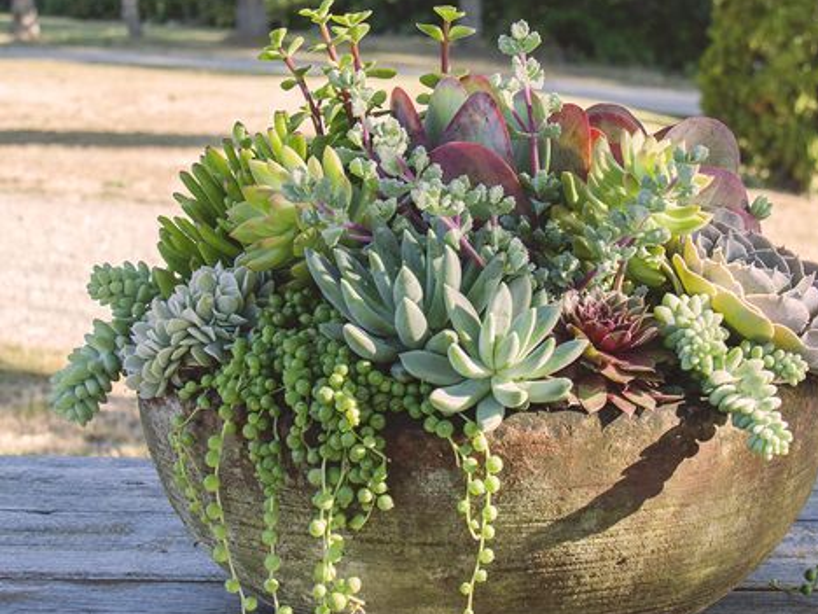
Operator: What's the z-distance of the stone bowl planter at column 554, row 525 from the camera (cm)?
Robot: about 122.4 cm
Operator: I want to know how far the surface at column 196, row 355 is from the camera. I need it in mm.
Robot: about 1256 mm
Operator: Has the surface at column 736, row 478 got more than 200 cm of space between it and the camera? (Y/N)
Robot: N
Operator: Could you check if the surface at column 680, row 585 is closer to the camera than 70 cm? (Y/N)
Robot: N
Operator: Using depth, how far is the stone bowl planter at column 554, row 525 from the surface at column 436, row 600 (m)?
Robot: about 0.091 m
